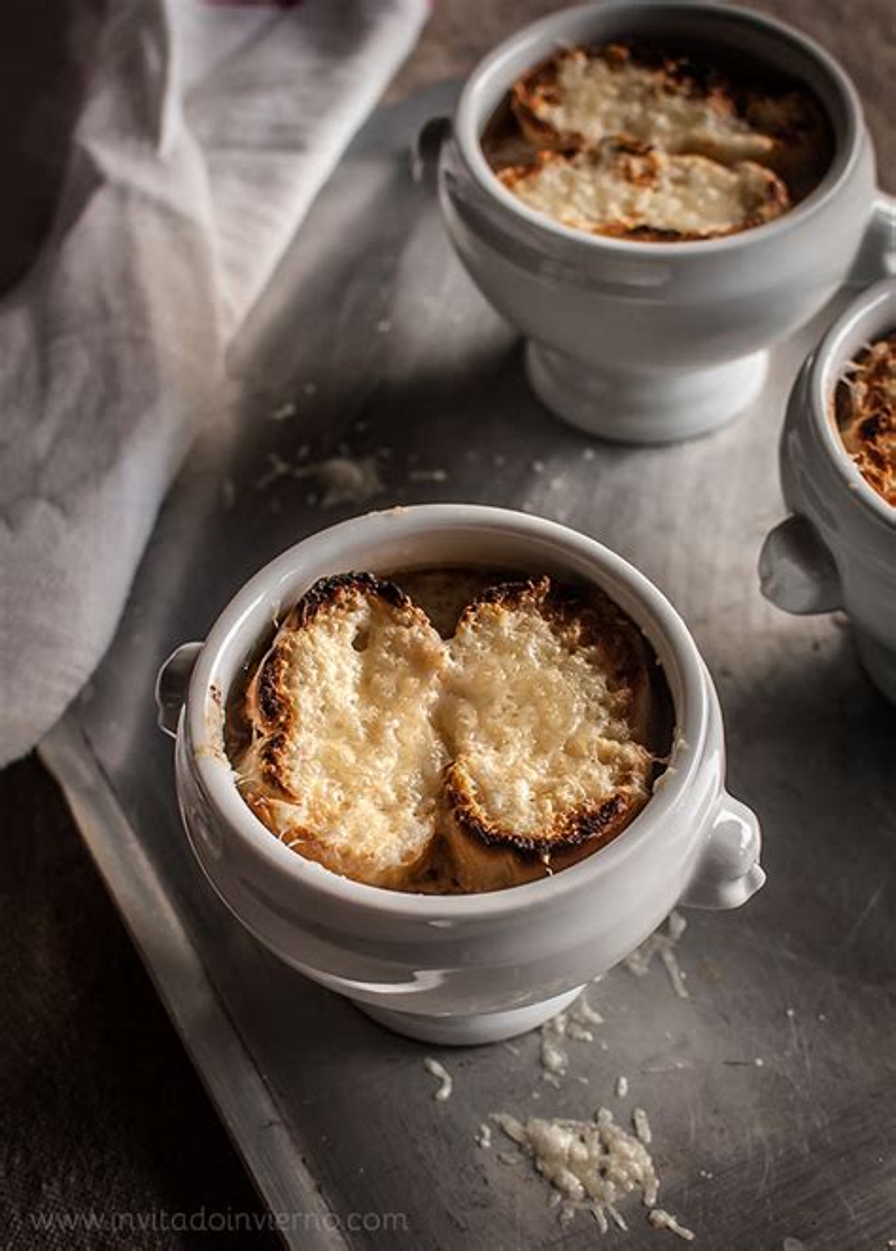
How wide does the white ceramic soup bowl at column 477, row 930 measure? Give it in cm. Round it. Write numbers in words. thirteen centimetres
Before I go further, how long is the bowl base at column 643, row 395? Give it in cm. Round it. Write numbers in words. seven centimetres
the toasted bread slice at column 543, row 730 how wide
Give it in cm. Round it. Write numbers in words. five centimetres
What's the camera depth reading for the white ceramic soup bowl at column 477, row 930? Give it in cm. Round it. Write numbers in words. fifty-four centimetres
